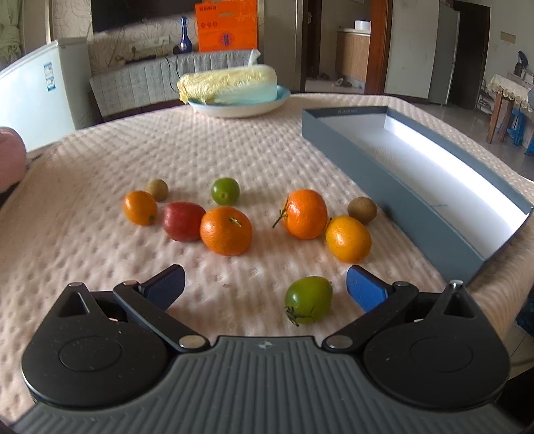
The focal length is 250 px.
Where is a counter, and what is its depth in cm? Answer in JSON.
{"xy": [99, 160], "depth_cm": 31.6}
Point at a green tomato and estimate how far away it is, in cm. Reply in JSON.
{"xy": [309, 299], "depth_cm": 13.4}
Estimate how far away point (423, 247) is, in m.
0.179
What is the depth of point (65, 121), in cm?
117.2
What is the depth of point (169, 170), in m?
0.286
